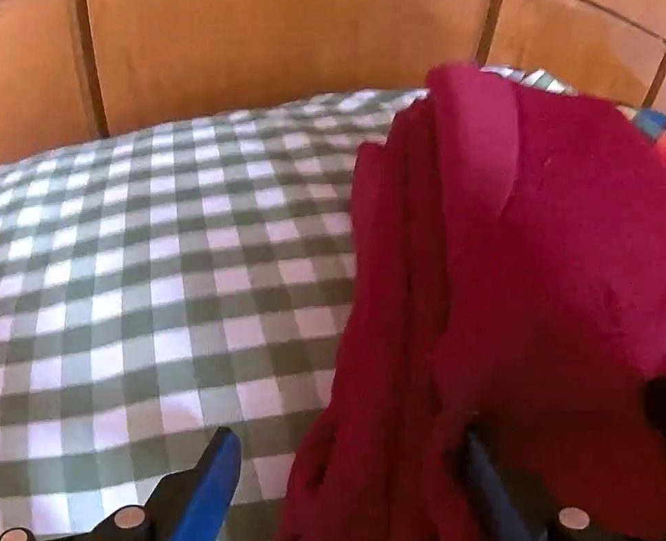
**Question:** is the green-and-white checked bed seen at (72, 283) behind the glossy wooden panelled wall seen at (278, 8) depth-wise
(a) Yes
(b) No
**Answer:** b

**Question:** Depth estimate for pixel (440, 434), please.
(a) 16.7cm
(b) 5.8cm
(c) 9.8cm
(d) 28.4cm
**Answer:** c

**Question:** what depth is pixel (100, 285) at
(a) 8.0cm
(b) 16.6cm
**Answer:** b

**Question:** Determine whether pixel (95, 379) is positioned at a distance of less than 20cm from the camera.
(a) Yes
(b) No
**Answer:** a

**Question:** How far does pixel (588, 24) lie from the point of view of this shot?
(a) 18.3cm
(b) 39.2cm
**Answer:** b

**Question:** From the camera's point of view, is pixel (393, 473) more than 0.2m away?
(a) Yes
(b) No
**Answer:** b

